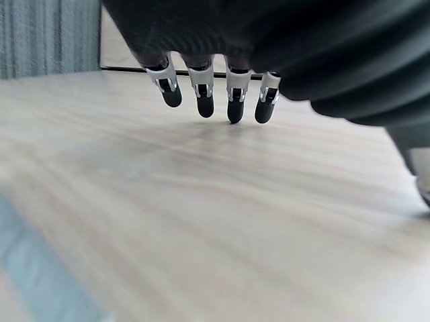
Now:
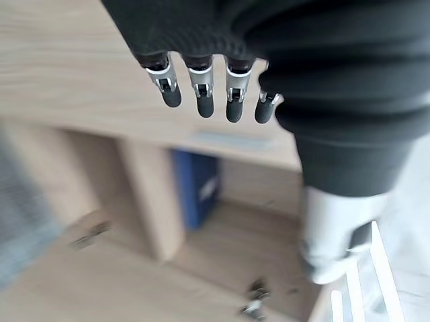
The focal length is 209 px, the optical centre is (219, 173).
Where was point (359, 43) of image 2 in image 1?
on the gripper
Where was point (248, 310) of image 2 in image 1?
out of view
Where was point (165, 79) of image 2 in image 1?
on the gripper
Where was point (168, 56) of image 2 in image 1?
on the gripper
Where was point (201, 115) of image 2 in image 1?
on the gripper
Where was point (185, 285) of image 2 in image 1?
out of view
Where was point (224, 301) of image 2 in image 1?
out of view
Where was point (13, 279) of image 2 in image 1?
out of view
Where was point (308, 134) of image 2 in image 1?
on the gripper
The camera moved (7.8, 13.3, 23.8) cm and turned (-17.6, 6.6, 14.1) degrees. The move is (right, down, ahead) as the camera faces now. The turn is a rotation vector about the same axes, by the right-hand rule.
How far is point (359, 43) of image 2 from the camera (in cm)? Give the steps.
In image 1: it moves with the camera, so can't triangulate
Estimated depth ≈ 4.2 cm
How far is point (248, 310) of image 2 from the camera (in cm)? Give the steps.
In image 1: out of view, so can't triangulate
Estimated depth ≈ 49.4 cm
